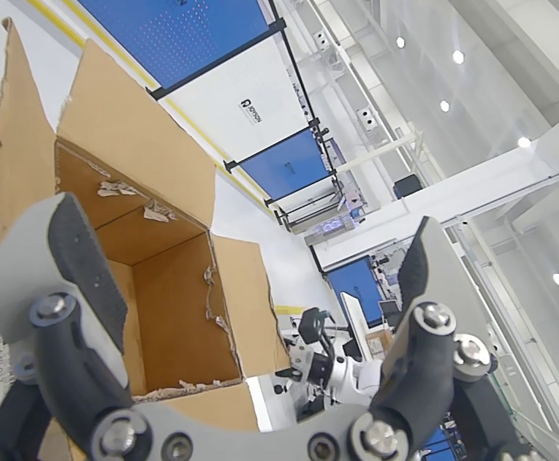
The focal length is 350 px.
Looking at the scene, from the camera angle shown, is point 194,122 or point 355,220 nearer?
point 194,122

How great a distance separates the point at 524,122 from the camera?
6.608m

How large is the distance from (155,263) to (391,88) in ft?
28.329

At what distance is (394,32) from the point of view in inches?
314.58

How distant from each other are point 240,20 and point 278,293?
269.8 cm

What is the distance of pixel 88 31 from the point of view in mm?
1932

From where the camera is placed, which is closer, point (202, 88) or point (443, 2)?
point (202, 88)

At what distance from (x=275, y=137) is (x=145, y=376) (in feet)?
11.014

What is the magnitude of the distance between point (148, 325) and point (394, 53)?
361.44 inches

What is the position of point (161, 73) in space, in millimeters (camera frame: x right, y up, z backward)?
(-867, 1159, -2424)

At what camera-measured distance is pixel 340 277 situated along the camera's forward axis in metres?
7.169

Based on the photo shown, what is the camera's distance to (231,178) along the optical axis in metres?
3.941

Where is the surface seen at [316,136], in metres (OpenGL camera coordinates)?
(0.418, 1.043, -3.873)

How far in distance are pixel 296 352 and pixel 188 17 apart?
2.239m

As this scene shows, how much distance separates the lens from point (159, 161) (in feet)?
1.469

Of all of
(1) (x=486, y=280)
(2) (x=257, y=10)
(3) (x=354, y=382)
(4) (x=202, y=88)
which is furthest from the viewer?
(1) (x=486, y=280)

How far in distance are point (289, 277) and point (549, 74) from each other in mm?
5835

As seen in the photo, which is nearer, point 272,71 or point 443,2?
point 272,71

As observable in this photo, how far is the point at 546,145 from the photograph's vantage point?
6.052m

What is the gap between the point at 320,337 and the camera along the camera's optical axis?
0.635 m

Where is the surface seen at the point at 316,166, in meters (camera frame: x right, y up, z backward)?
(0.471, 0.819, -4.499)

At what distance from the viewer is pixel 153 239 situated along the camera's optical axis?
53.2 centimetres

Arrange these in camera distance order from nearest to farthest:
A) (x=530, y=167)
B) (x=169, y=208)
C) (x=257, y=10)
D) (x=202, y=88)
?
(x=169, y=208) < (x=257, y=10) < (x=202, y=88) < (x=530, y=167)
